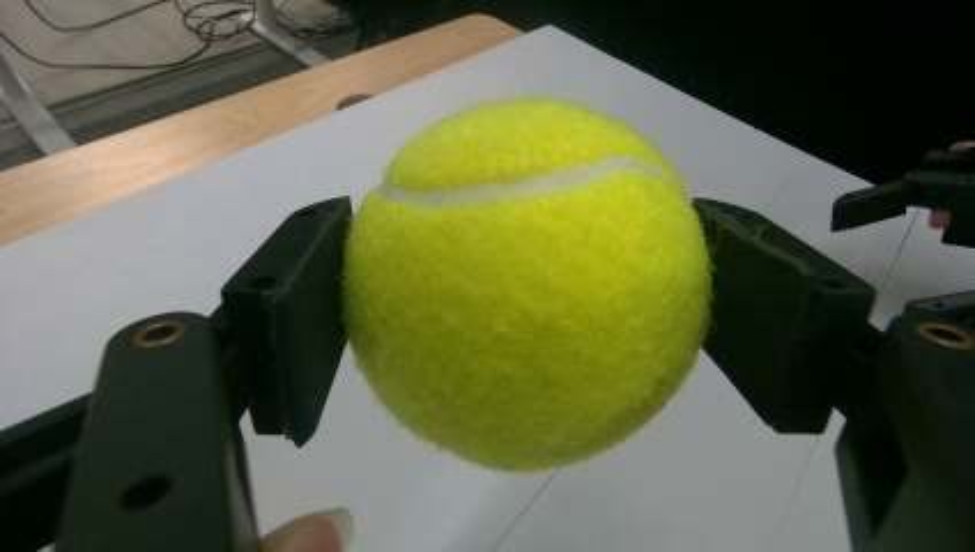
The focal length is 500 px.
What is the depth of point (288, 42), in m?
1.82
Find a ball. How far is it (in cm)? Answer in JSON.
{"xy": [527, 281], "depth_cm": 7.5}
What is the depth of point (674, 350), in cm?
8.5
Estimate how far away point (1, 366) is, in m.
0.23
